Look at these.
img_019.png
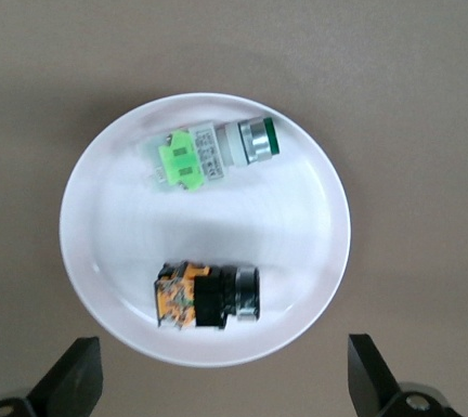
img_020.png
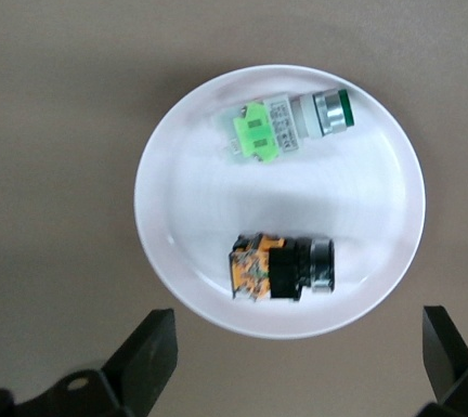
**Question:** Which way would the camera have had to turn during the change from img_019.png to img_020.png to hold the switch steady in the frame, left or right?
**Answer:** Right.

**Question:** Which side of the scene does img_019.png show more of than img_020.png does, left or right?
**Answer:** Right.

